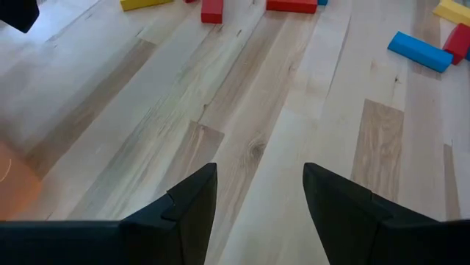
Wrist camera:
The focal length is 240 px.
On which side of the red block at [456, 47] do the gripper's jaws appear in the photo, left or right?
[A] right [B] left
[B] left

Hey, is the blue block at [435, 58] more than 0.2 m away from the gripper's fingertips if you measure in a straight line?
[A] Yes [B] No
[A] Yes

